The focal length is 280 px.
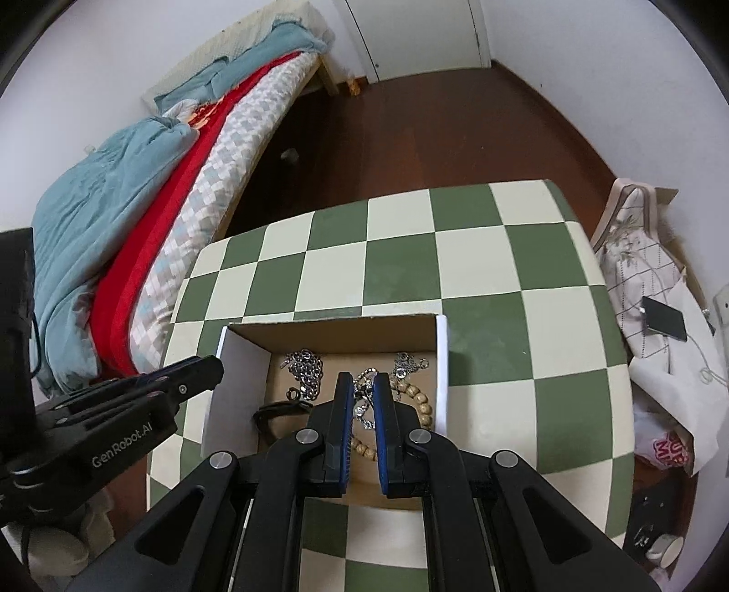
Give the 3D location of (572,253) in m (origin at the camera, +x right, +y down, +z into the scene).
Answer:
(0.205, -0.055, 0.215)

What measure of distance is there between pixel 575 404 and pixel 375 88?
2.038 meters

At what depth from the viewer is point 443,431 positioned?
0.134 meters

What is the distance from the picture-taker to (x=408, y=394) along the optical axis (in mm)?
208

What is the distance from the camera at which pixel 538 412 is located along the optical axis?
0.175m

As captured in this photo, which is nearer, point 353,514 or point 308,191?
point 353,514

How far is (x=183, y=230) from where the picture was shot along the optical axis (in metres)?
0.456

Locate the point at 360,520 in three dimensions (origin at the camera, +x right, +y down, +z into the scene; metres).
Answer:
(-0.002, 0.169, 0.179)

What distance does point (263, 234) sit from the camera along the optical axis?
36.2cm

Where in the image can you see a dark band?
(269, 417)

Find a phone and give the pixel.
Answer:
[663,316]

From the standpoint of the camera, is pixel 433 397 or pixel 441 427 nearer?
pixel 441 427

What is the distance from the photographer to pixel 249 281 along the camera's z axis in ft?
1.083

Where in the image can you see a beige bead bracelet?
[421,402]

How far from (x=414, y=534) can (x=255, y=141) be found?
0.865 meters

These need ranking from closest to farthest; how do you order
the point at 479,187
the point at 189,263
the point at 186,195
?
the point at 479,187
the point at 189,263
the point at 186,195

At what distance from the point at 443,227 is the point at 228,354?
0.781 feet

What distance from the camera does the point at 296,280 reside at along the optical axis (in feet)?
0.996

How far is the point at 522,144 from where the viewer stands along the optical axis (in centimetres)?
86.6

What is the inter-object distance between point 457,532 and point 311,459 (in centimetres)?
4.5
